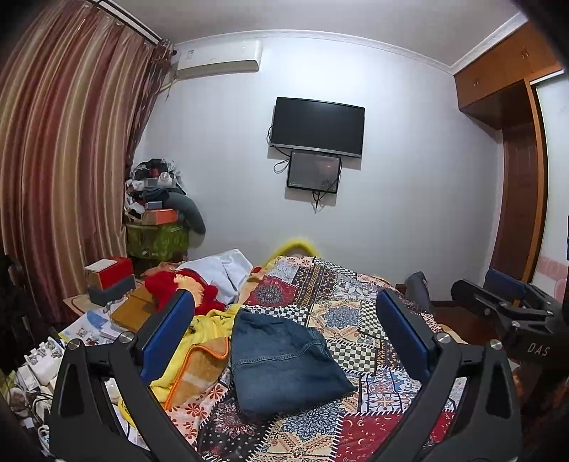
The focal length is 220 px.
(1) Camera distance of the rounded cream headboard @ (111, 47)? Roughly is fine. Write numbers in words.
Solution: not visible
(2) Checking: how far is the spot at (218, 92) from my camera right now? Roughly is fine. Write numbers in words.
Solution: six feet
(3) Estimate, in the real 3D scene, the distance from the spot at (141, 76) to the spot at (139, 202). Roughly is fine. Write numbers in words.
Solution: four feet
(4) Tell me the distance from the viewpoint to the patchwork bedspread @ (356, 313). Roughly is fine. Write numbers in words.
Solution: two feet
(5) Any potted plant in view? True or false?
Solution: false
